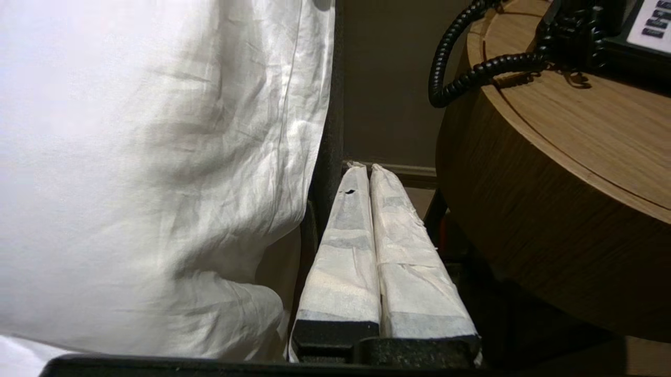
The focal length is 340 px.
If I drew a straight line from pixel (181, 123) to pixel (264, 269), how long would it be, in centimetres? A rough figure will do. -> They're about 17 cm apart.
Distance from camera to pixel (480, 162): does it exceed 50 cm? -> No
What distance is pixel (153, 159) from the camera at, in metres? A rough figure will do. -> Its depth is about 0.19 m.
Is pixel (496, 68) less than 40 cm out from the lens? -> Yes
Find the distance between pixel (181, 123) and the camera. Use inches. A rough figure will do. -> It's roughly 8 in from the lens.
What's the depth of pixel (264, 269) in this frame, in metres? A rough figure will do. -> Its depth is about 0.33 m.
